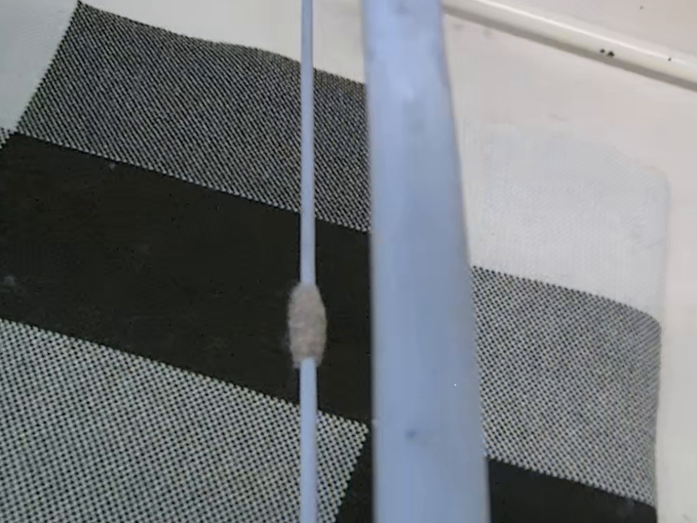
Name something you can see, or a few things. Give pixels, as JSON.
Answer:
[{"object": "pale blue hanger", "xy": [424, 350]}]

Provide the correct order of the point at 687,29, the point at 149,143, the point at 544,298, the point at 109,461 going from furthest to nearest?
the point at 687,29 → the point at 149,143 → the point at 544,298 → the point at 109,461

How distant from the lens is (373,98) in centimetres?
7.4

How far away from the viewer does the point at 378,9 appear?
7.7 cm

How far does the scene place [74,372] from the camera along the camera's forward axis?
0.753 ft

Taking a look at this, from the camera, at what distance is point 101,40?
31.4 cm

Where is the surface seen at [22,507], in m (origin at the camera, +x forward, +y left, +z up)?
(0.206, 0.097, -0.070)

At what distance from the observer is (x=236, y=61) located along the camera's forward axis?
1.016 feet

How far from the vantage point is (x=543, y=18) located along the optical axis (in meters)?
0.379

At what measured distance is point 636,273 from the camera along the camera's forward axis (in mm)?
270

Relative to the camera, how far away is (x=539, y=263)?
0.266 metres

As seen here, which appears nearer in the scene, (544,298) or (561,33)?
(544,298)

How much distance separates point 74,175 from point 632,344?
228mm

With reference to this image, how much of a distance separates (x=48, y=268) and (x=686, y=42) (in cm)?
37.2

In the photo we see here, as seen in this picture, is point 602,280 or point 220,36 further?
point 220,36

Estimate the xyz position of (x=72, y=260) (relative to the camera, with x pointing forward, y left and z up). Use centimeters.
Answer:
(25.2, 9.8, -0.1)

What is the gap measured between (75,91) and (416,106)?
10.25 inches

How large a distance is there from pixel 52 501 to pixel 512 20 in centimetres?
32.4
